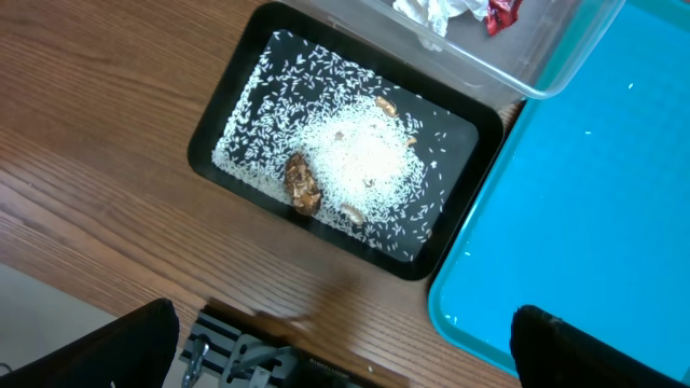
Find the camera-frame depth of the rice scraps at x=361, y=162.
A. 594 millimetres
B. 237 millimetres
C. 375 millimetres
C

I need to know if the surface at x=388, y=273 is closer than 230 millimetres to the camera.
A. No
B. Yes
A

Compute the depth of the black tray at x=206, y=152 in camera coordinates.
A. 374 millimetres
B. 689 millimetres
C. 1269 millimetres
A

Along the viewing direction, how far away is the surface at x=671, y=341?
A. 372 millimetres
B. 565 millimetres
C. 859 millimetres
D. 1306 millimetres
A

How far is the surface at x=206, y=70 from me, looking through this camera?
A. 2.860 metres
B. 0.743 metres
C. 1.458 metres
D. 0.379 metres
D

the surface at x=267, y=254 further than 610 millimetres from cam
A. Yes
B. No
B

